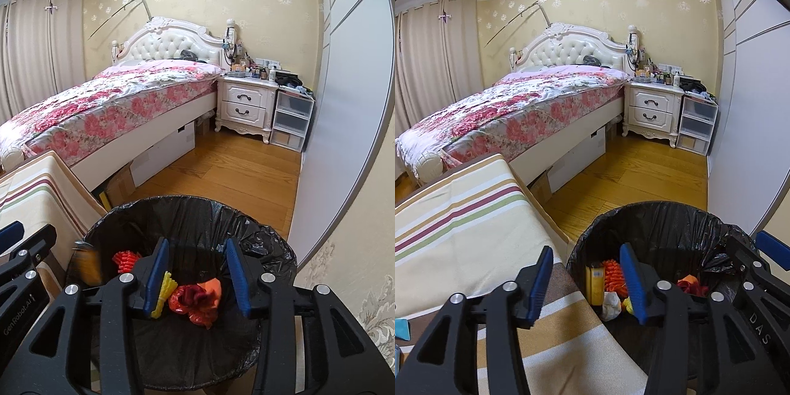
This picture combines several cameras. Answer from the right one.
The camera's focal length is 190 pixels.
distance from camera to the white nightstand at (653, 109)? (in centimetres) 145.3 cm.
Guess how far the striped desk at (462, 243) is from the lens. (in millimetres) 156 mm.
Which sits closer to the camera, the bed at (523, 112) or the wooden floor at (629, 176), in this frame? The bed.
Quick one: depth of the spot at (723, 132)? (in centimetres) 102.8 cm.
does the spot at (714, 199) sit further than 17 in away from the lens Yes.
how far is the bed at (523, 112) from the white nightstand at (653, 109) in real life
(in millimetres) 1208 mm.
